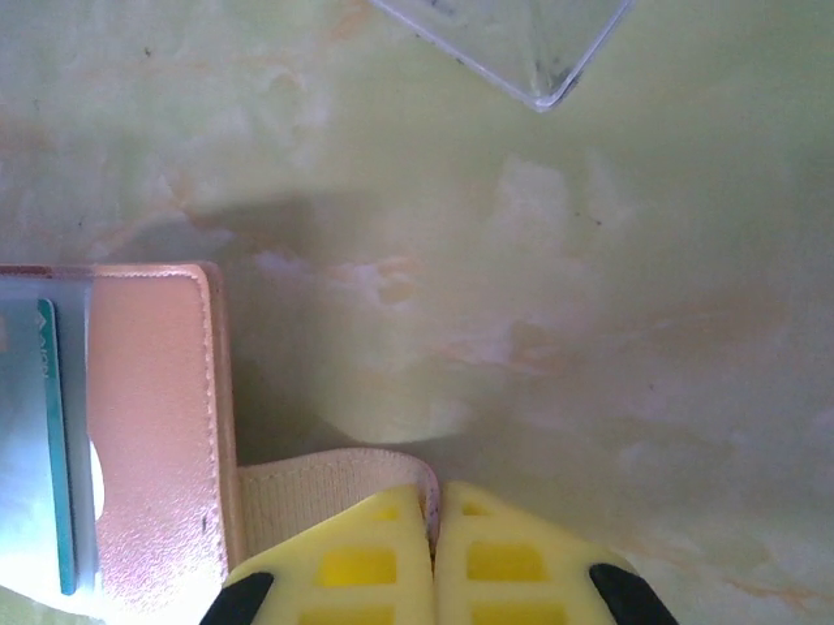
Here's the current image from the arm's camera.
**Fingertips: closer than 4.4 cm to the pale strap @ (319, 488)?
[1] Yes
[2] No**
[1] Yes

